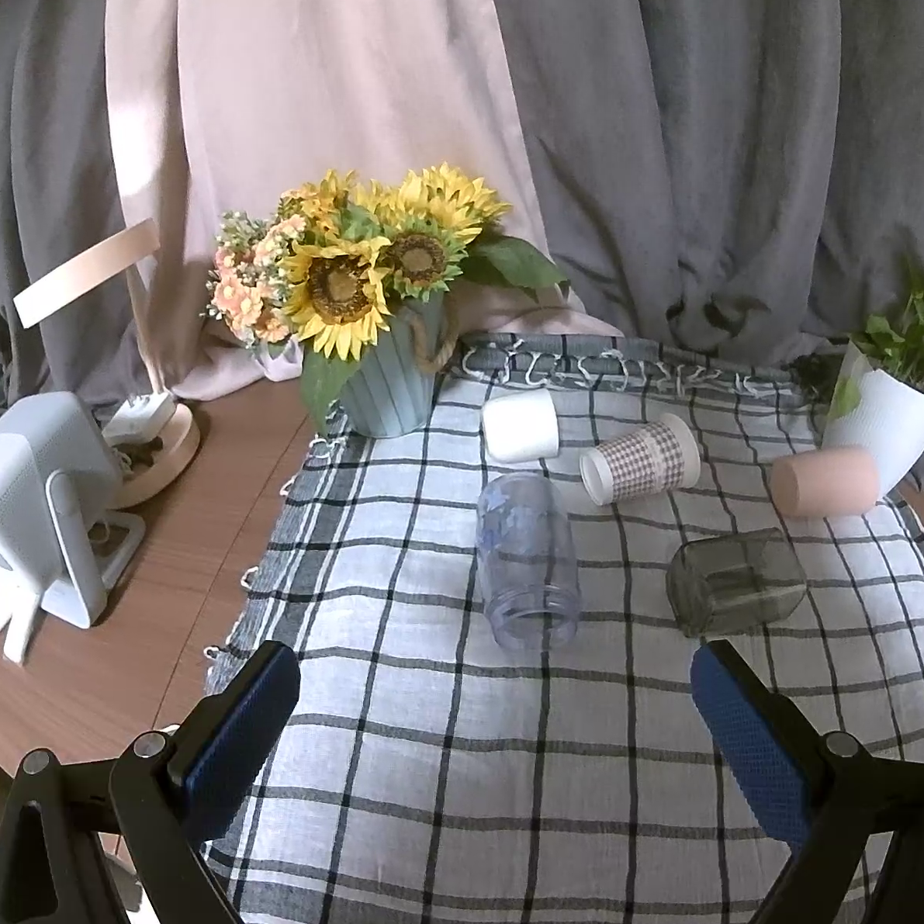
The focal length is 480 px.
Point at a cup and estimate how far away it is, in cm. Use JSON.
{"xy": [524, 540], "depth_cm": 31.4}
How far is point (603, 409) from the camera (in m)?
0.536
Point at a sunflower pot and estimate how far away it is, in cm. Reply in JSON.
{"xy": [385, 400], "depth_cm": 46.4}
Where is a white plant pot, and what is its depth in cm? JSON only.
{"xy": [877, 414], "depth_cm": 36.9}
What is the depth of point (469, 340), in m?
0.568
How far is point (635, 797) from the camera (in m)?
0.253
